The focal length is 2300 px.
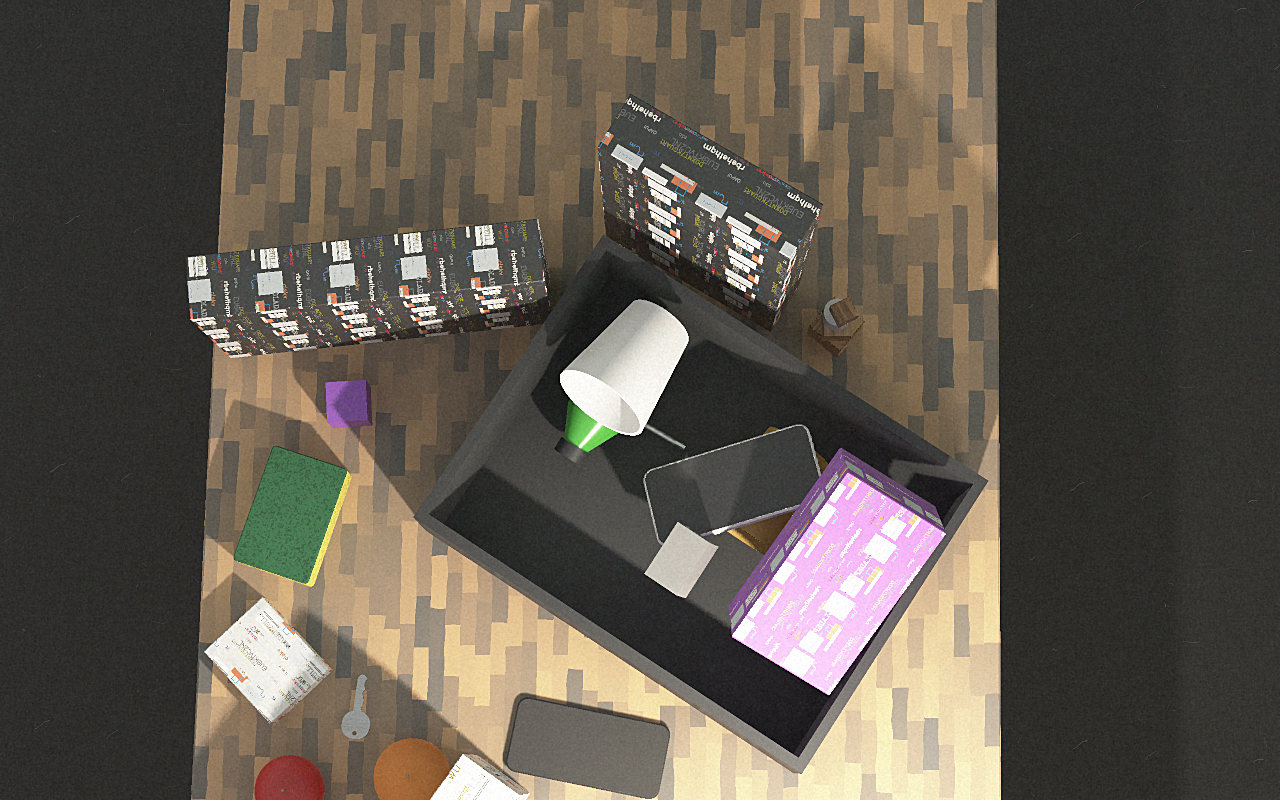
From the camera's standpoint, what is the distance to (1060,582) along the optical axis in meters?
2.98

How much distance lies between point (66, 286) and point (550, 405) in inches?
45.45

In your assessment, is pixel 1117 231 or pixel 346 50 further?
pixel 1117 231

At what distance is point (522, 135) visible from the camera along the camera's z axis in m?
2.17

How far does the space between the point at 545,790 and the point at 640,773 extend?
0.287 feet

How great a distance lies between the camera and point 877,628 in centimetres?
203.0

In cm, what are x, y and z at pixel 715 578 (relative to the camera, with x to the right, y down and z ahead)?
(6.9, 16.3, 210.1)

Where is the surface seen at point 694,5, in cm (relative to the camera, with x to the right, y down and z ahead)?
(5.2, -37.5, 218.9)

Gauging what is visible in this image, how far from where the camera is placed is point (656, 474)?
6.709 ft

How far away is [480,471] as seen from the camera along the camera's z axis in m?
2.12

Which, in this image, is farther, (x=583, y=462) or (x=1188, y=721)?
(x=1188, y=721)

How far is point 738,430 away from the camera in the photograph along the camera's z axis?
6.962 ft

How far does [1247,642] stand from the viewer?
2.96 m

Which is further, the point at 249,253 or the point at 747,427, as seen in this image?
the point at 747,427

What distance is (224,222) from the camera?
7.084 ft

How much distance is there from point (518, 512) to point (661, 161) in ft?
1.38

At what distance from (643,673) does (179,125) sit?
4.386 ft
